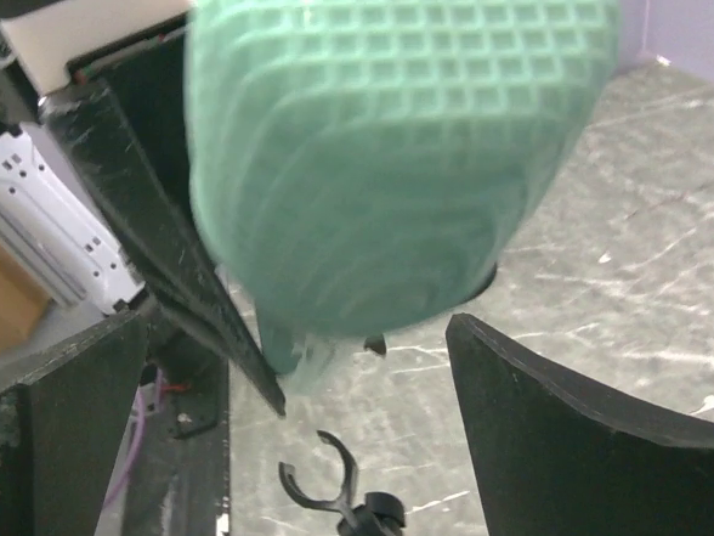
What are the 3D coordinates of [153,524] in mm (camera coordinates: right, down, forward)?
(-200, 251, 504)

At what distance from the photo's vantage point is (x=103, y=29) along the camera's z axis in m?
0.153

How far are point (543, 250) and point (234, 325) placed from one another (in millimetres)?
496

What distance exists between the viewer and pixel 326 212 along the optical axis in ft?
0.277

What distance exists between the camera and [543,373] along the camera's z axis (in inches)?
3.94

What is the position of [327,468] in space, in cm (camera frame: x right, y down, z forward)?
(-2.9, 18.7, 49.4)

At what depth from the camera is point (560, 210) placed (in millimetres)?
639

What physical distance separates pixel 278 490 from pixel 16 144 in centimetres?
40.6

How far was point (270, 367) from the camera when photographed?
171mm

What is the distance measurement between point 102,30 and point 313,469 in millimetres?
433

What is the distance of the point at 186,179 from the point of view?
0.190 meters

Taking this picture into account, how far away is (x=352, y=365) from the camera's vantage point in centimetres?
57.3

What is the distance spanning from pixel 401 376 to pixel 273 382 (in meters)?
0.381

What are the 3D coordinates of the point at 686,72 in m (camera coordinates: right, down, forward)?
(0.454, -0.270, 0.756)

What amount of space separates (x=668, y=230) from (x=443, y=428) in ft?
1.029

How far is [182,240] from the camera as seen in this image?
0.557 ft

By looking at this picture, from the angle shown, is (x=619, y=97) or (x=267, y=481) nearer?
(x=267, y=481)

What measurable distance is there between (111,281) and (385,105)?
20.54 inches

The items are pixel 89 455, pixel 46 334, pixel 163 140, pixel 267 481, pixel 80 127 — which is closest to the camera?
pixel 89 455

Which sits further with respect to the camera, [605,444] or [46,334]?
[46,334]

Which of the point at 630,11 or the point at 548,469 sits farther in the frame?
the point at 630,11

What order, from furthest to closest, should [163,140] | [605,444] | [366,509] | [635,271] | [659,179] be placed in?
[659,179] > [635,271] > [366,509] > [163,140] > [605,444]

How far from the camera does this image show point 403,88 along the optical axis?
0.230 ft
